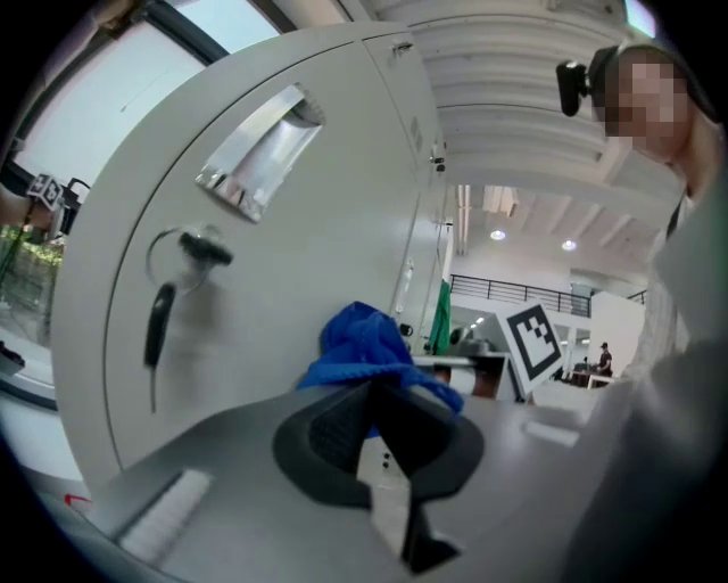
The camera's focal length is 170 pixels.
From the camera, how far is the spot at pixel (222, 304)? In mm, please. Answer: 78 millimeters.
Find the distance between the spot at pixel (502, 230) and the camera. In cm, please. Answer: 458.1 centimeters.
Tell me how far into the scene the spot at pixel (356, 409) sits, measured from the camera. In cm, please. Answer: 8.2 centimeters.
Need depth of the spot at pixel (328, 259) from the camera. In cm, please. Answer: 14.5 centimeters.
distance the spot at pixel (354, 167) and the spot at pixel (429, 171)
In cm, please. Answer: 34.4 centimeters.
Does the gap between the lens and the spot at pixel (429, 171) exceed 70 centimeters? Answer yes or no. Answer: No.
